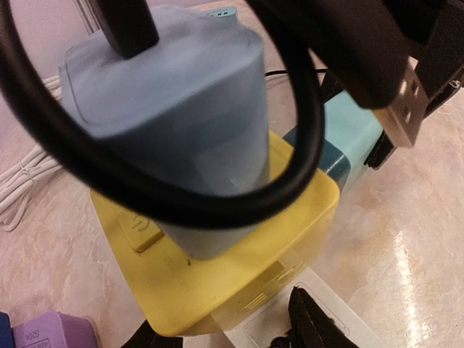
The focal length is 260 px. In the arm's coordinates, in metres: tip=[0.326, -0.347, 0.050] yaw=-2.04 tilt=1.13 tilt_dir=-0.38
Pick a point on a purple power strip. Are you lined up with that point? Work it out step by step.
Purple power strip: pixel (54, 330)
Going straight down, the gripper lands at: (235, 301)
Offset right in the image ≈ -0.110 m
Offset up in the image ≈ -0.023 m
Image right, in the arm's axes = (cos(yaw), sin(yaw)) = (cos(-2.04), sin(-2.04)) = (-0.452, -0.892)
Image up, in the arm's axes = (-sin(yaw), cos(yaw)) = (0.892, -0.452)
Move = offset right * image right + offset up * image up = -0.110 * (-0.452, -0.892) + (-0.023) * (0.892, -0.452) = (0.029, 0.109) m
Goal = tip + move = (0.326, -0.347) + (0.029, 0.109) = (0.355, -0.238) m
Distance to move = sqrt(0.029^2 + 0.109^2) = 0.113 m
Lined up (within 0.02 m)? 0.113 >= 0.02, so no
